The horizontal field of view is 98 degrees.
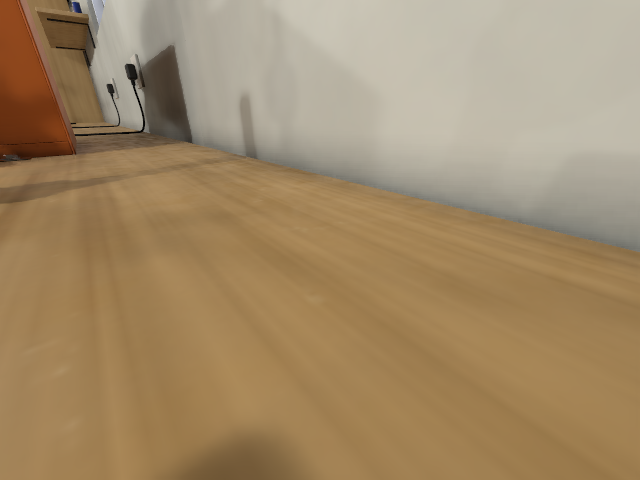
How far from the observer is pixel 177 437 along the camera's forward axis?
0.171ft

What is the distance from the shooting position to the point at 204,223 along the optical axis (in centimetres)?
15.4

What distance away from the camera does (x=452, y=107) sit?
0.173 m

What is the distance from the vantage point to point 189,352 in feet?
0.232

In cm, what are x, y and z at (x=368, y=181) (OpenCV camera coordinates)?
(4.2, -5.1, 24.3)

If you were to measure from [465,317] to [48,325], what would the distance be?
0.396 feet

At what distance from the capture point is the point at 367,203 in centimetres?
18.2

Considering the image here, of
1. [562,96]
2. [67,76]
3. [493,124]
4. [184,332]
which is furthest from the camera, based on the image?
[67,76]

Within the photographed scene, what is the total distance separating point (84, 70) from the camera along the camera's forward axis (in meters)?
2.215

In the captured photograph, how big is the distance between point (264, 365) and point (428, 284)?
0.199 feet

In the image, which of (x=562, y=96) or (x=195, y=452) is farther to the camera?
(x=562, y=96)

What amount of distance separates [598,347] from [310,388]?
0.073 meters

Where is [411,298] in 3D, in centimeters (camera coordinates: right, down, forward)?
(2.9, 1.9, 9.0)

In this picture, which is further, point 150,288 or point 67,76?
point 67,76

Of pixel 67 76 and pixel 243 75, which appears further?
pixel 67 76

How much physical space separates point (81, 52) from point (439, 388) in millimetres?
3199

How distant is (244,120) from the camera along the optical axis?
1.292 feet

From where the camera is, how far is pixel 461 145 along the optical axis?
17.5 centimetres

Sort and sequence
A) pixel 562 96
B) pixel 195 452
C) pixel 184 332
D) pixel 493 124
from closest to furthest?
pixel 195 452
pixel 184 332
pixel 562 96
pixel 493 124

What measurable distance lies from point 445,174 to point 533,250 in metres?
0.085

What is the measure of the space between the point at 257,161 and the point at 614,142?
0.309m

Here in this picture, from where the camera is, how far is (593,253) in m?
0.115

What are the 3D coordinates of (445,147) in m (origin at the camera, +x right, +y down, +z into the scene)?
(0.082, -0.060, 0.183)
